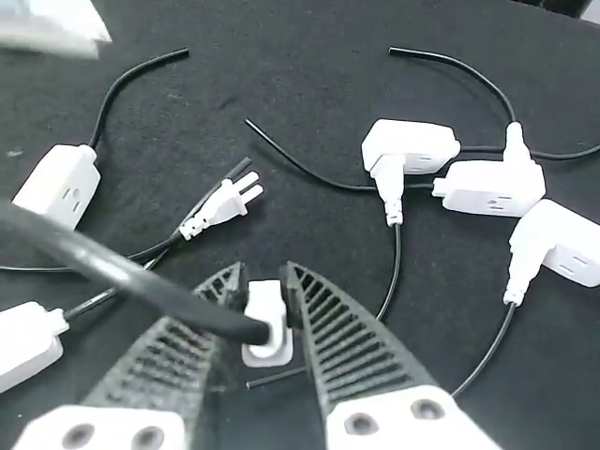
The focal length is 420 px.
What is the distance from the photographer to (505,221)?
24.8 centimetres

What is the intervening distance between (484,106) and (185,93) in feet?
0.683

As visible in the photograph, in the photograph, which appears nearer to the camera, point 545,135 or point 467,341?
point 467,341

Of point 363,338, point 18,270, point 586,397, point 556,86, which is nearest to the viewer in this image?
point 363,338

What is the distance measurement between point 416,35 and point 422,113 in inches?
3.37

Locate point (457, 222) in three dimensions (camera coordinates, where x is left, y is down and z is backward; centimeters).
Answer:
(-9.4, 0.3, -24.7)

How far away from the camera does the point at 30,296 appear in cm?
21.8

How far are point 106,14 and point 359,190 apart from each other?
255mm

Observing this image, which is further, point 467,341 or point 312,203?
point 312,203

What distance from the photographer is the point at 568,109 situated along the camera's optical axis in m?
0.298

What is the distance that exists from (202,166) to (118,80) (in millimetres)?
96

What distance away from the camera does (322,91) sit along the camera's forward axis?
0.991ft

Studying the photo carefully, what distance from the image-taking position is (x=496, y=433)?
19.0cm

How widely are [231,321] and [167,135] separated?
0.209 m

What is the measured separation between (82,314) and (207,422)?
0.159 m

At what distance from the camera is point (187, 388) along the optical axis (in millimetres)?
83

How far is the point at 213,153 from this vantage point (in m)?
0.270

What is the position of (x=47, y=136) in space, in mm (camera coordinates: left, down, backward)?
(158, -52, -274)

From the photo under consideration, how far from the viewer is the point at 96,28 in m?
0.333

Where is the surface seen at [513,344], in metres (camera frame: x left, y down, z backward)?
(-0.108, 0.063, -0.211)

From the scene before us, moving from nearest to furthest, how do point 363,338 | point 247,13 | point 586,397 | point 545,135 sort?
point 363,338 < point 586,397 < point 545,135 < point 247,13

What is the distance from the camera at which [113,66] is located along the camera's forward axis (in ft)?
1.018

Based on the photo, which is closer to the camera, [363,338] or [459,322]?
[363,338]
